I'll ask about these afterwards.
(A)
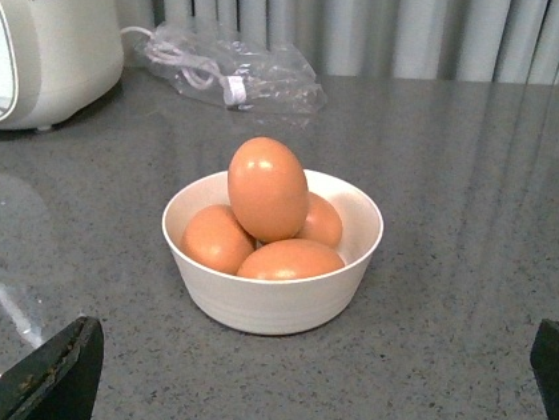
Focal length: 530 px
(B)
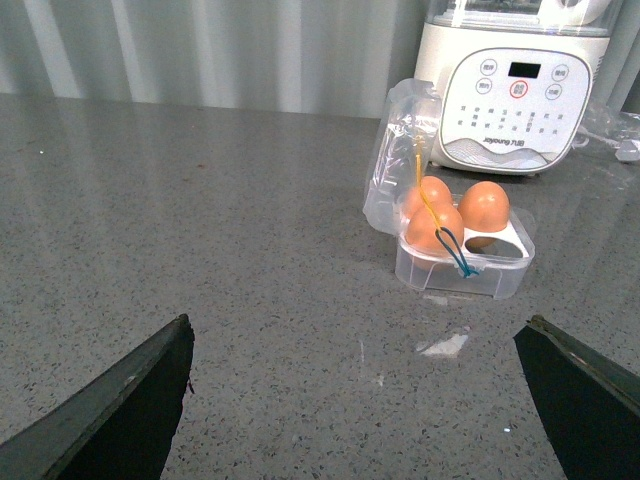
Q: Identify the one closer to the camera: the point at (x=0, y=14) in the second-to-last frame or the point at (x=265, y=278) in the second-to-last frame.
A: point at (x=265, y=278) in the second-to-last frame
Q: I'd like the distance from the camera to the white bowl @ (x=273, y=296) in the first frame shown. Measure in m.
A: 0.244
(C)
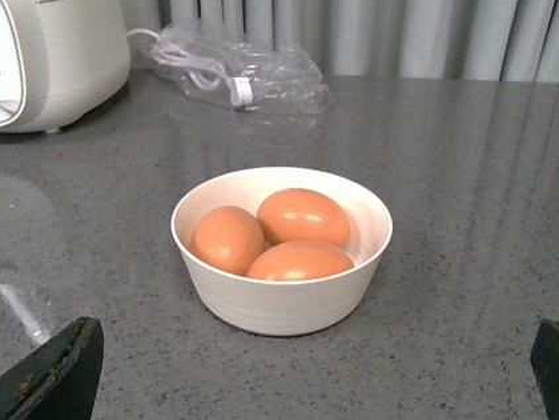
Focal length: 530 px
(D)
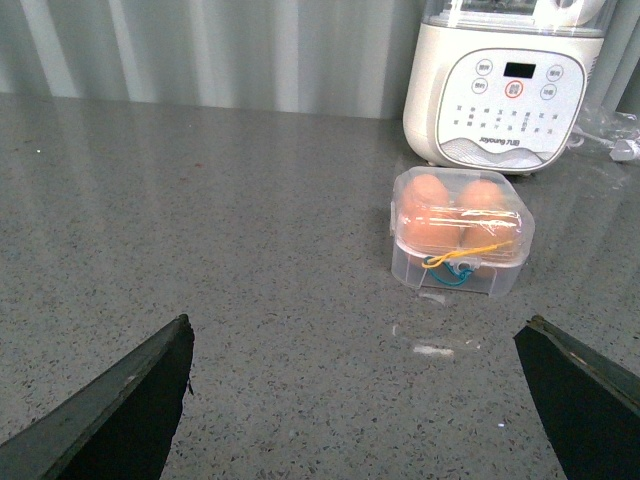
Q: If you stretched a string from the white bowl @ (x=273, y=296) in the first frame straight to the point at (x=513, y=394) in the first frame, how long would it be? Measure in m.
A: 0.120
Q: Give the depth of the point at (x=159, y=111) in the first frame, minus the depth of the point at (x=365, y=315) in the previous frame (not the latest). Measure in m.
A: 0.275
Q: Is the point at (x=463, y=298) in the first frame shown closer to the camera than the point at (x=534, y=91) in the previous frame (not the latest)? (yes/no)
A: yes
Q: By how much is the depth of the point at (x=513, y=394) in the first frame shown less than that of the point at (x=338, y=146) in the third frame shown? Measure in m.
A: 0.248
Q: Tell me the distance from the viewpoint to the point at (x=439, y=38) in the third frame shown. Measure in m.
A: 0.669
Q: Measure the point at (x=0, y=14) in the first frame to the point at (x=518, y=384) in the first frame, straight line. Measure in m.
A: 0.439
